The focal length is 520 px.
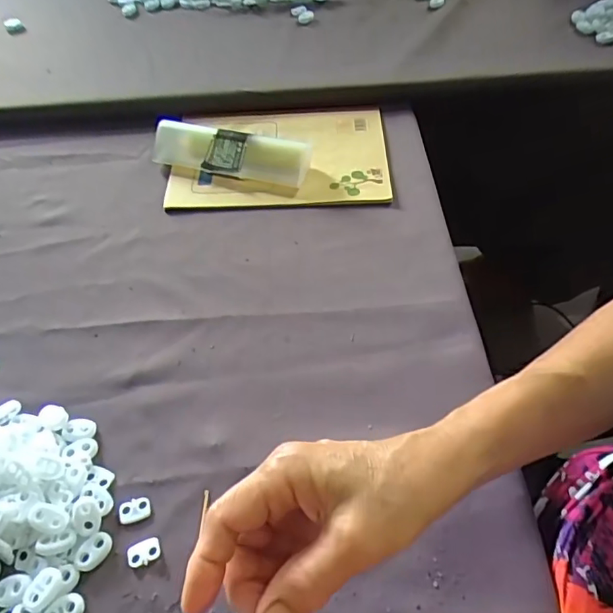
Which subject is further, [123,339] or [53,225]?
[53,225]

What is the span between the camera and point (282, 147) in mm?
496

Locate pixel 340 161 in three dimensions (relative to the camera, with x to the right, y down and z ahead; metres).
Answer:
(0.033, -0.141, 0.510)

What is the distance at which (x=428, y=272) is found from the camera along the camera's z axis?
0.422 m

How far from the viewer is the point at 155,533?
12.33 inches

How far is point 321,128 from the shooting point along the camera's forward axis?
21.27 inches

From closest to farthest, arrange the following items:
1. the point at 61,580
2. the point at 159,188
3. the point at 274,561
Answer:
the point at 274,561, the point at 61,580, the point at 159,188

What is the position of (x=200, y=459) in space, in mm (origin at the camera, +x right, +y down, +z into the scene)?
(-68, 98, 337)

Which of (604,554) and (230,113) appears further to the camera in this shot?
(230,113)

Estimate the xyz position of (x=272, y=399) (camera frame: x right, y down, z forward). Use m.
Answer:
(-0.023, 0.064, 0.361)

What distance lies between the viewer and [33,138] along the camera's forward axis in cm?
55.8

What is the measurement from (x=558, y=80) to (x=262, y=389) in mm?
459

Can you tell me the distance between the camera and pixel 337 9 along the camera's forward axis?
0.667m

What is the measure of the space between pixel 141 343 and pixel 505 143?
45.0cm

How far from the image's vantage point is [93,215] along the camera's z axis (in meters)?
0.490

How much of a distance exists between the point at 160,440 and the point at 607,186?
0.616m

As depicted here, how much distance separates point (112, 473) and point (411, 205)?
1.047 feet

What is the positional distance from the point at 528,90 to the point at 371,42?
0.207 metres

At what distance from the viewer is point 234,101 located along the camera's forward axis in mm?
568

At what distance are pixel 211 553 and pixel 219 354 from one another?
176mm

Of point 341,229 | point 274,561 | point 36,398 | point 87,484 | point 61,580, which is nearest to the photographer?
point 274,561

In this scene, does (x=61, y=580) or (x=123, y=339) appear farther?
(x=123, y=339)

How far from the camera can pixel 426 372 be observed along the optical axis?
0.372 metres
